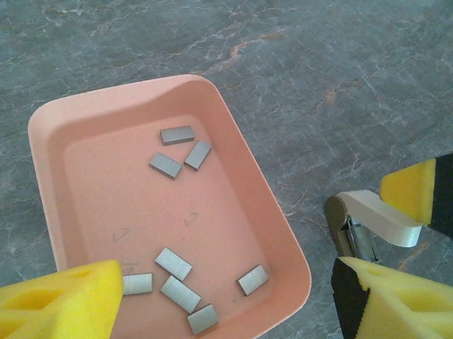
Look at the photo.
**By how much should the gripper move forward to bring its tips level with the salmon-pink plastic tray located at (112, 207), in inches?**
4 inches

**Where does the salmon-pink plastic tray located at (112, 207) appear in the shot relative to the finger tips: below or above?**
above

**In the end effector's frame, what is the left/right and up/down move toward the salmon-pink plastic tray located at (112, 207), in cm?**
8 centimetres left, then 4 centimetres down

